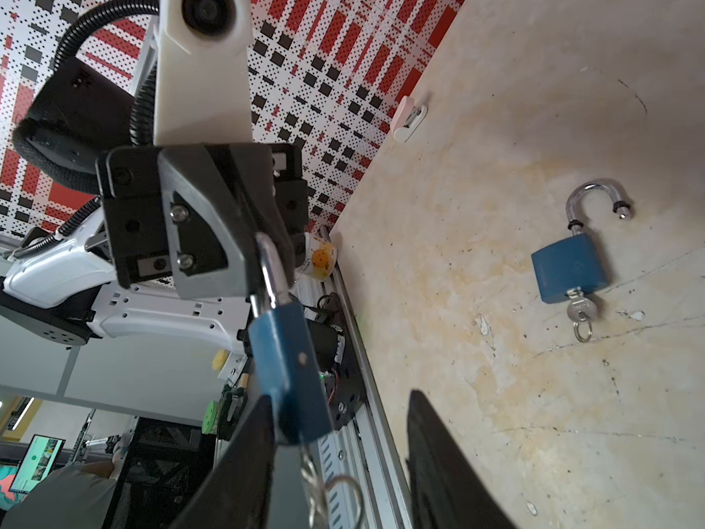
Gust hitting the silver shackle at pixel (601,184) on its outward-facing side: would it move left or right in the photo? left
Want the silver shackle at pixel (601,184) closer to the image centre? Push it from which side, left or right? right
Would cropping away the left half of the photo leave the key at pixel (581,311) in it? yes
To find the padlock at pixel (568,267) in a copy of this photo rotated 180 degrees, should you look on the right or left? left
To centre the padlock at pixel (568,267) in the shot, which way should the camera pan, right or left? right
